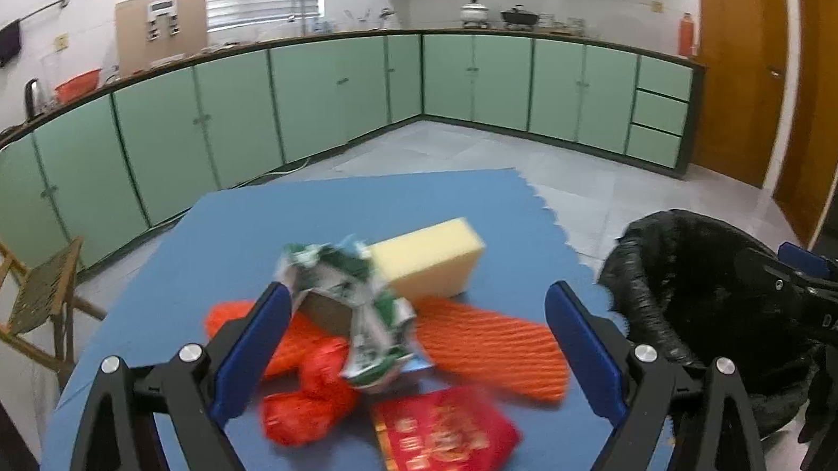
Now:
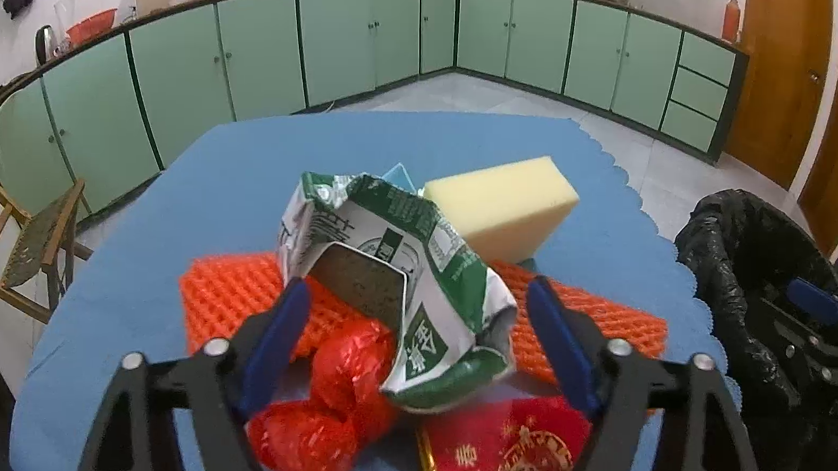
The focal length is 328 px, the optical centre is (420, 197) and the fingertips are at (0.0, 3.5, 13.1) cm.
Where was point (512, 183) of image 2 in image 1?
[430, 241]
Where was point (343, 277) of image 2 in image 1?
[320, 311]
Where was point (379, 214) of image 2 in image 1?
[338, 270]
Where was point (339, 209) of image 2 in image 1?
[313, 268]
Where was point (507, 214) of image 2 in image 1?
[425, 263]
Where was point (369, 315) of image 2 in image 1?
[338, 334]
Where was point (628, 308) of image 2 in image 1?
[535, 324]
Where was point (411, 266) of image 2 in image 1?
[359, 301]
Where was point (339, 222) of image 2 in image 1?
[313, 276]
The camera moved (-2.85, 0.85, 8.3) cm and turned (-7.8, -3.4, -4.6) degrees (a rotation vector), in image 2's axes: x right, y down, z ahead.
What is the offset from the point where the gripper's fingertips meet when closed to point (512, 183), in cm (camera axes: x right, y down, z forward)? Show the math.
Same point in image 1: (430, 241)
Lens distortion: small
With the camera's turn undone = (430, 241) rotated by (7.8, 3.4, 4.6) degrees = (448, 198)
Shift in x = 448 - 512 = -64 px
Pixels from centre = 448 - 420 = 28 px
Depth = (focal length × move right - pixels from centre × move ahead) / shift = (328 × (-2.85) - 28 × 8.3) / (-64) = (-934.8 - 232.4) / (-64) = -1167.2 / (-64) = 18.2 cm
Right of the camera ≈ 5.3 cm
Down from the camera ≈ -0.8 cm
Offset = (right, down, depth) - fingertips = (5.3, -0.8, 18.2) - (0.0, 3.5, 13.1) = (5.3, -4.3, 5.1) cm
Would closing now pinch that exact spot? no
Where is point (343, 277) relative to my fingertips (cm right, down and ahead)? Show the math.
Same point in image 1: (320, 311)
Lens distortion: too large to triangulate
Depth by eye ≈ 15.0 cm
Right of the camera ≈ -3.6 cm
Down from the camera ≈ 3.8 cm
Offset = (right, down, depth) - fingertips = (-3.6, 3.8, 15.0) - (0.0, 3.5, 13.1) = (-3.6, 0.3, 1.9) cm
Would closing now pinch that exact spot? no
